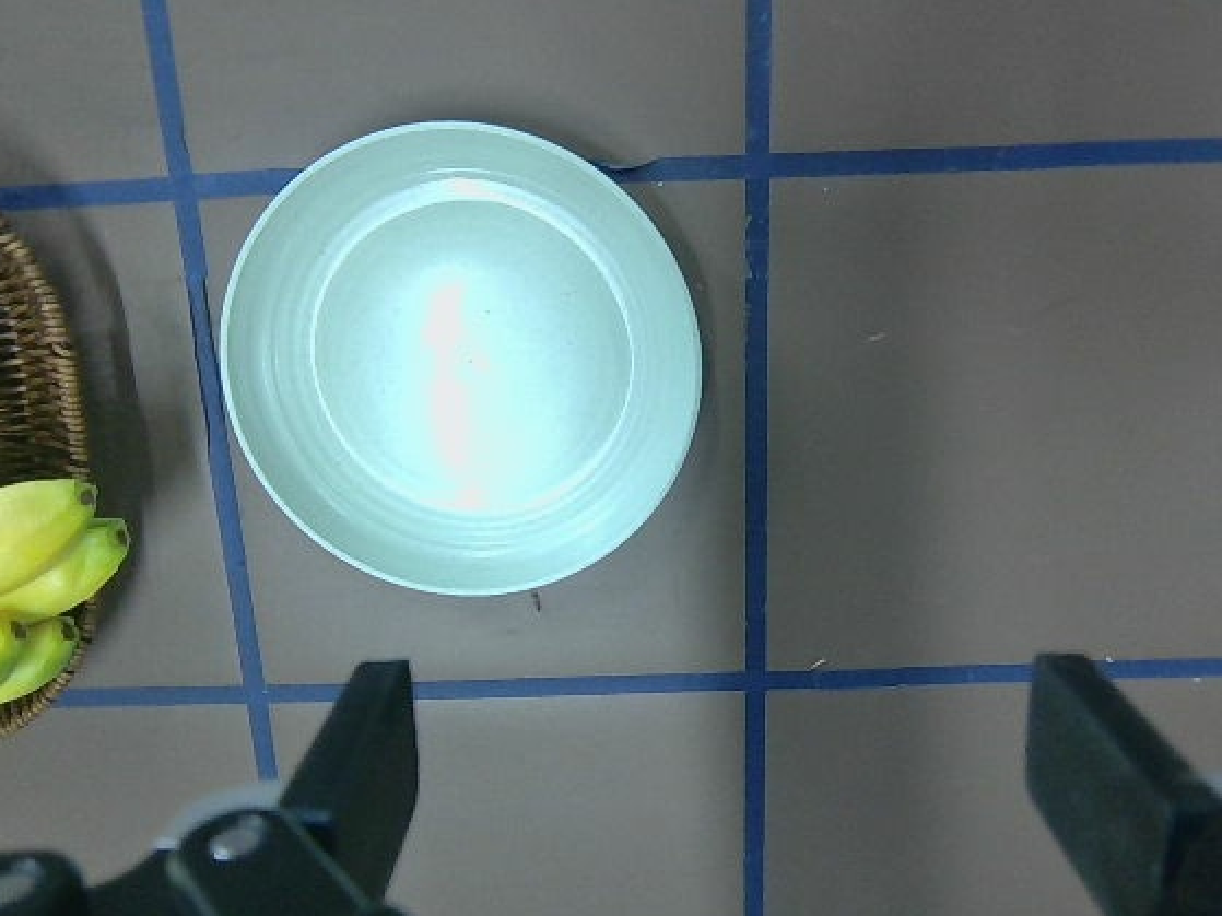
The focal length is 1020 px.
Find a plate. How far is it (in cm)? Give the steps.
Pixel: (462, 350)
Opposite edges: (221, 358), (700, 358)
Size in the image = 700 − 221 = 479 px
Actual size ≈ 19.6 cm
Distance from the camera = focal length × actual size ÷ size in the image = 1020 × 19.6 ÷ 479 = 41.7 cm
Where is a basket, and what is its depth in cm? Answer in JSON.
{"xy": [25, 427], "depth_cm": 43.8}
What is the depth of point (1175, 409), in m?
0.45
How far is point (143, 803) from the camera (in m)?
0.50
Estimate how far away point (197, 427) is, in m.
0.45
